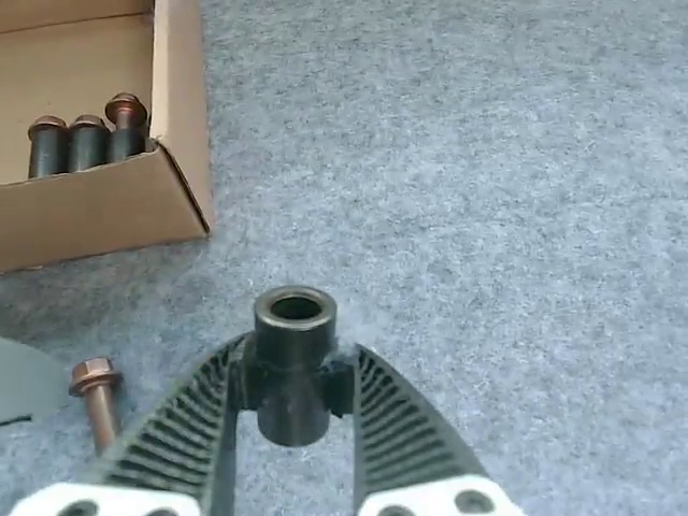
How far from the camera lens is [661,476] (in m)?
0.17

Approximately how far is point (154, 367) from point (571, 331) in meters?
0.17

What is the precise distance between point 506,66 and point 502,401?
19.1cm

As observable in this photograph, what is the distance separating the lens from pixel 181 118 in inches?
8.03

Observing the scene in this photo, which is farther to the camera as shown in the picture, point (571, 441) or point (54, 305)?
point (54, 305)

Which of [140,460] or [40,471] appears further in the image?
[40,471]

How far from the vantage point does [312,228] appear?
0.760ft

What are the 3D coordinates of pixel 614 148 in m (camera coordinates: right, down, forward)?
(0.140, -0.052, 0.247)

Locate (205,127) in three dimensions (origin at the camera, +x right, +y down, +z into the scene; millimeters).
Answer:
(-70, -67, 262)

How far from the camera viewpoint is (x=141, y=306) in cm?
21.6

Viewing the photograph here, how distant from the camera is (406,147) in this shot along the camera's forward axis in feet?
0.83

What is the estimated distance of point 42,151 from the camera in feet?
0.79

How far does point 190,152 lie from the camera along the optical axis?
8.41 inches

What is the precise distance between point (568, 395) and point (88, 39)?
1.105 ft

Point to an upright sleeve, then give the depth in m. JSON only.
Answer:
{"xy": [295, 323], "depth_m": 0.109}

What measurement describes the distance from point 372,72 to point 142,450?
0.25m

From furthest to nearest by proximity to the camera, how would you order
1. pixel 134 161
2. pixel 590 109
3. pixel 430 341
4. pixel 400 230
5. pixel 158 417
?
pixel 590 109, pixel 400 230, pixel 430 341, pixel 134 161, pixel 158 417

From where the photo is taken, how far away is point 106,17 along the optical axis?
12.67 inches
